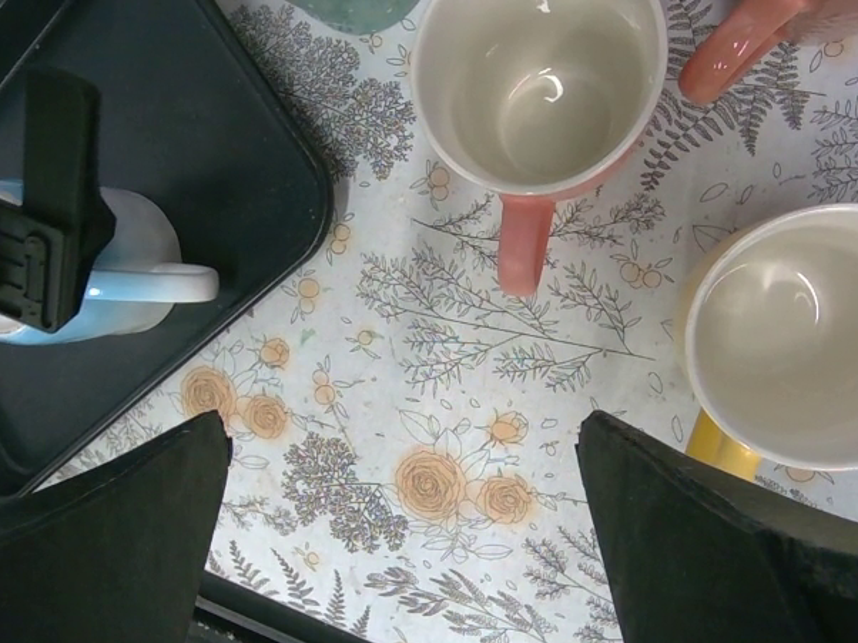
If this photo were placed immediately to the left of another photo, would the black tray at [208, 148] be closer to the join than to this photo's outer edge?
No.
In normalised coordinates running from -1 at the right edge to +1 at the left edge, is the pink mug at [703, 86]'s horizontal coordinate positive or negative?
Negative.
